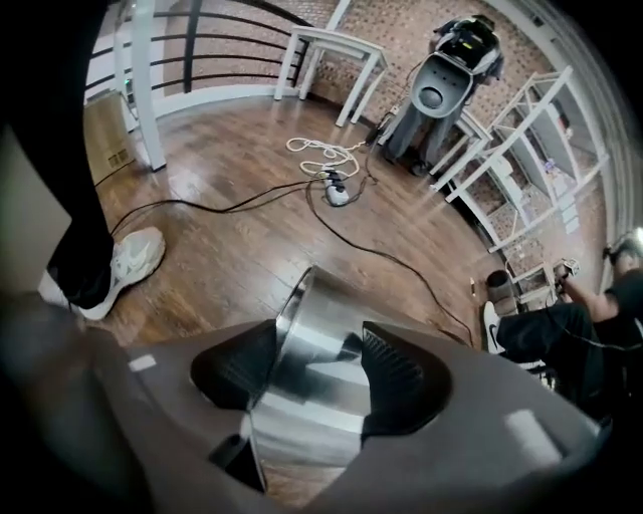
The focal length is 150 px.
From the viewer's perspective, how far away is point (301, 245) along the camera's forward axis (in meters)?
0.398

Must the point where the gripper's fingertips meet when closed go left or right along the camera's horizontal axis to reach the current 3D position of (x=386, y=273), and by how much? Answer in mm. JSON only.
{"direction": "right", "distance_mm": 204}

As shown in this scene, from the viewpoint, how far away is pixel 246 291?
301 mm

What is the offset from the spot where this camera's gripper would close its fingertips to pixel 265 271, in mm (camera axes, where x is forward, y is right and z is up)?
(229, -126, 13)

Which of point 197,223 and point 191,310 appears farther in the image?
point 197,223

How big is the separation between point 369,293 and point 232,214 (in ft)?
1.423

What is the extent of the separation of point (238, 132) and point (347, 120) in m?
1.227

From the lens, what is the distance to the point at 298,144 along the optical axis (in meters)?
0.662

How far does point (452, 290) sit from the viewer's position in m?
0.548

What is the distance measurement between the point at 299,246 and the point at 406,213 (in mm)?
588

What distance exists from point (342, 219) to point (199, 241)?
419mm

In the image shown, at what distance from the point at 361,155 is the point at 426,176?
93.8 cm

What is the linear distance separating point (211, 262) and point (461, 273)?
1.073 meters

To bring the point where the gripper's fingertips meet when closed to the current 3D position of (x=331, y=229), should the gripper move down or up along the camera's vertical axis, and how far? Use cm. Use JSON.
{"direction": "up", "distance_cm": 13.0}

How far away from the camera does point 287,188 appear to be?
0.483 meters

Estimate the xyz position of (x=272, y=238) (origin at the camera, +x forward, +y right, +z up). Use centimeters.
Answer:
(38.0, -13.1, 4.1)

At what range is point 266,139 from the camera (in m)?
0.601

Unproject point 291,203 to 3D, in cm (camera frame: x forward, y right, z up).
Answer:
(45.6, -9.9, 16.1)

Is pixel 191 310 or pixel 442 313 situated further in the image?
pixel 442 313

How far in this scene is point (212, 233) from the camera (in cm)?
32.9

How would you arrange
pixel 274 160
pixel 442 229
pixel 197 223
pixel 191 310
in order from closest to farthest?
pixel 191 310, pixel 197 223, pixel 274 160, pixel 442 229

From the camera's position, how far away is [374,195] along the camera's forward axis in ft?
2.136

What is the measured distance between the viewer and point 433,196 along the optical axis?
1.042 meters

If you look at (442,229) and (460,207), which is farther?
(460,207)

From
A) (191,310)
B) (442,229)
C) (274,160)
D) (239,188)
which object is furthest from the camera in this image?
(442,229)

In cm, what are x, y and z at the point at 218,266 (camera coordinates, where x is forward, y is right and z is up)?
(30.1, -23.6, -2.8)

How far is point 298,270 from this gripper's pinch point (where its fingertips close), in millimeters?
262
